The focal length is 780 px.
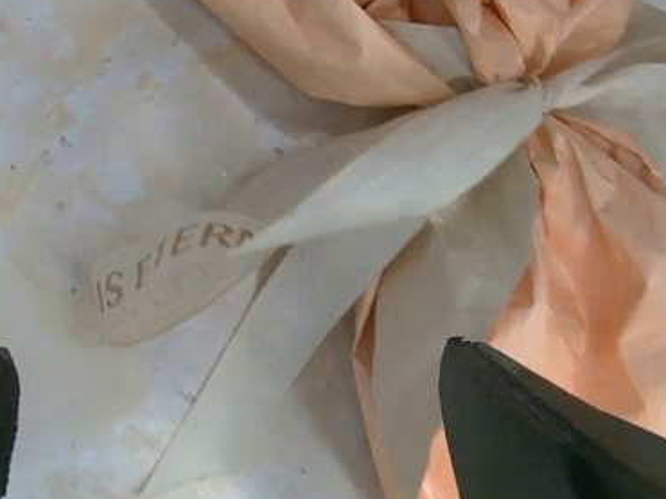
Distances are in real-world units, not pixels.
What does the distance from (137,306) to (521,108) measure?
116mm

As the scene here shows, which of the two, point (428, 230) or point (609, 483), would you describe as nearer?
point (609, 483)

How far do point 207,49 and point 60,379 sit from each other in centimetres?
11.3

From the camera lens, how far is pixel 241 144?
0.246m

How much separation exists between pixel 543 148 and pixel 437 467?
3.58 inches

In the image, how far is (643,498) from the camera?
0.081 m

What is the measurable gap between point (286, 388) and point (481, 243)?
0.266 ft

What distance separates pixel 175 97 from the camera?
9.41 inches

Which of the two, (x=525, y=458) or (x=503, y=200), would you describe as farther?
(x=503, y=200)

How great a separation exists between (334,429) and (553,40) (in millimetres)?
137

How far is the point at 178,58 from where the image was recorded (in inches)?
9.41

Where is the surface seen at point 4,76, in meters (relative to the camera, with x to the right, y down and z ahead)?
(-0.098, -0.052, 0.222)

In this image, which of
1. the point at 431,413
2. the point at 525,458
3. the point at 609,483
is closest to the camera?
the point at 609,483

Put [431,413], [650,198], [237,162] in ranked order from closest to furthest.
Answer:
[431,413], [650,198], [237,162]

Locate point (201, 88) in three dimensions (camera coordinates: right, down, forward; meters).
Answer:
(-0.042, -0.050, 0.242)

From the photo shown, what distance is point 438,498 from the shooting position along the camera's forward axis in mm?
206

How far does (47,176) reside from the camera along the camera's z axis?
22.7cm

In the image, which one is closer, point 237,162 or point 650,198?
point 650,198

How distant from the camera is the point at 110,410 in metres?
0.235

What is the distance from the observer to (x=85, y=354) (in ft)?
0.762

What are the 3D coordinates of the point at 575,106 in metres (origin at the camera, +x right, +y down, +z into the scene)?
(0.067, -0.040, 0.229)

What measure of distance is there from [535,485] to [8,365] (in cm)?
9.2

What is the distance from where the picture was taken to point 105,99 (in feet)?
0.761
